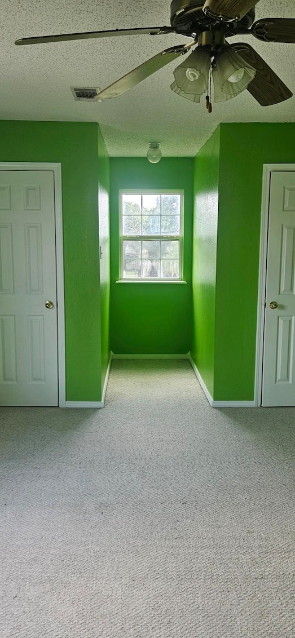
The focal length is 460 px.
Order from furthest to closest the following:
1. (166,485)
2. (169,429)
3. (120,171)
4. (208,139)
1. (120,171)
2. (208,139)
3. (169,429)
4. (166,485)

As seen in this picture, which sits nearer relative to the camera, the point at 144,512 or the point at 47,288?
the point at 144,512

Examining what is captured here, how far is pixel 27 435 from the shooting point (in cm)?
352

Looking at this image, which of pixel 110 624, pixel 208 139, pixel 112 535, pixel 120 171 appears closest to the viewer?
pixel 110 624

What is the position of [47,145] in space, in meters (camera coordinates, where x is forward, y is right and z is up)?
(3.83, -0.82, 1.43)

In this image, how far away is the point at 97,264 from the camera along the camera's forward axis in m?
3.96

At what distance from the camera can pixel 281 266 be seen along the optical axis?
3965 millimetres

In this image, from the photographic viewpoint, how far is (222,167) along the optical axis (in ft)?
12.6

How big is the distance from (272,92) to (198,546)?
6.82 ft

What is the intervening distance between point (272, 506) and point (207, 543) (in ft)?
1.69

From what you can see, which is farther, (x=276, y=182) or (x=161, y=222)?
(x=161, y=222)

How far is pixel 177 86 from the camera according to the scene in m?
1.63

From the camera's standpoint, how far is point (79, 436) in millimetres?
3515

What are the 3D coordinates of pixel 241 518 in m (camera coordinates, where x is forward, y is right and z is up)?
(2.45, 0.50, -1.06)

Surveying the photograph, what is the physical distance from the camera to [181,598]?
1.90 m

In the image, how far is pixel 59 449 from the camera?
3.30 metres

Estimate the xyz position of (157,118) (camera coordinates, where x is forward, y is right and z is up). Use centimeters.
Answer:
(370, 8, 160)

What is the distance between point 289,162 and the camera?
3.85 metres

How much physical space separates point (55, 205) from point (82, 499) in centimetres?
238

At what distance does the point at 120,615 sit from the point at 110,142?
13.3 ft

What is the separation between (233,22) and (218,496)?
2312 millimetres

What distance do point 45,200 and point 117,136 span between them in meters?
1.02

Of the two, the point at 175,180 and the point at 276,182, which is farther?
the point at 175,180
